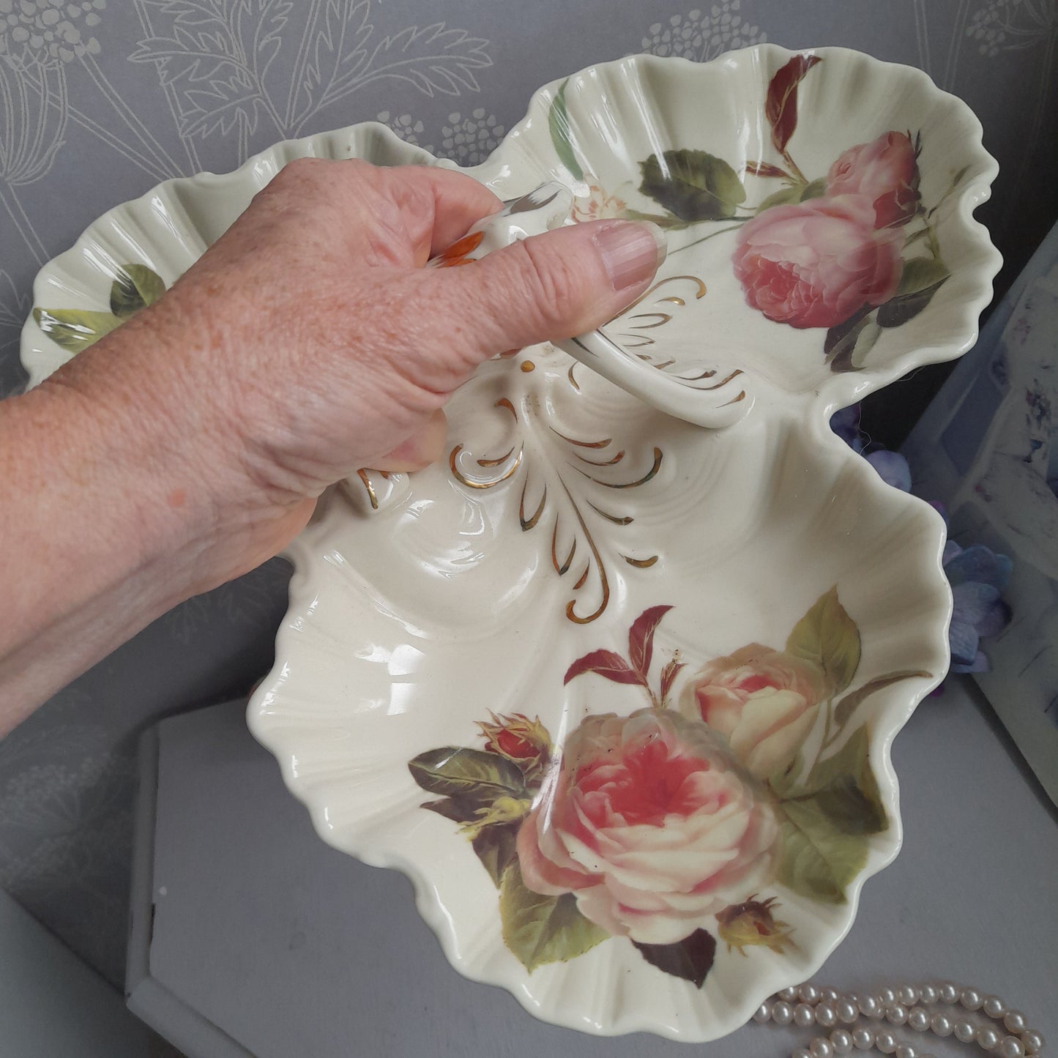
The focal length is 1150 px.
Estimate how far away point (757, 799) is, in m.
0.311
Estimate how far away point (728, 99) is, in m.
0.383
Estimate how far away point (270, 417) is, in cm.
30.1
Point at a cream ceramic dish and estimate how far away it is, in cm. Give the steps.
Pixel: (630, 549)
Endpoints: (534, 1008), (742, 53)
Span in the image = sqrt((742 - 534)^2 + (1008 - 53)^2) = 977 px
Actual span: about 29.0 cm
Depth = focal length * actual span / span in the image = 1150 * 29.0 / 977 = 34.1 cm
